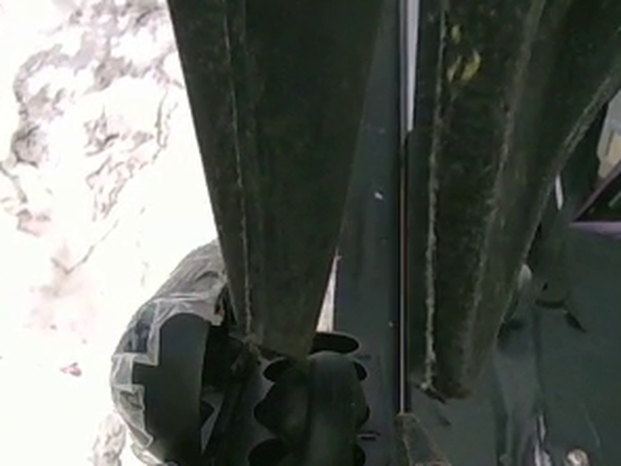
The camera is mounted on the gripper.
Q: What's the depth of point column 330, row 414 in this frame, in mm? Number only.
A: 103
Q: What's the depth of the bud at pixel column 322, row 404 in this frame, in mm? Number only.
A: 104
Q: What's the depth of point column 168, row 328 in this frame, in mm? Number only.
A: 96
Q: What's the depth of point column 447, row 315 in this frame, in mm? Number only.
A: 83
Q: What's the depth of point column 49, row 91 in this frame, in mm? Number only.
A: 438
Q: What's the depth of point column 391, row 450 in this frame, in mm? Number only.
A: 104
